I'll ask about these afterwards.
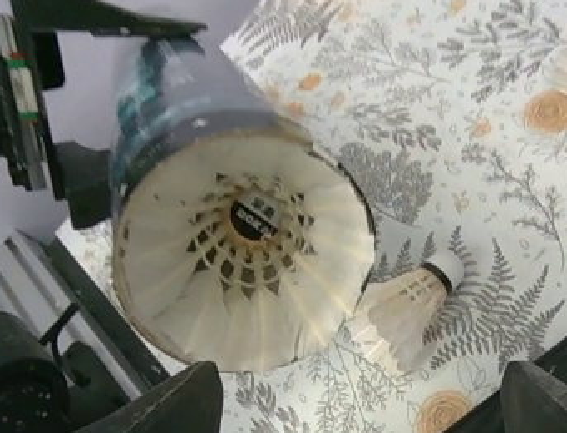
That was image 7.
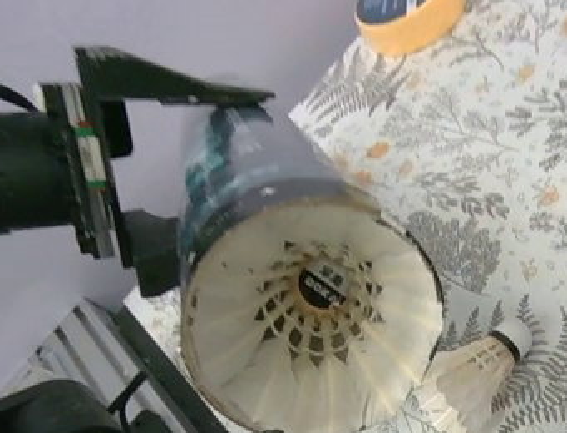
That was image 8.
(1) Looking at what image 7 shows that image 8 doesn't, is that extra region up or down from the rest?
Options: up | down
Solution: down
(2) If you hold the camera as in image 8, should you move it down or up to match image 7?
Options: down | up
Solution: down
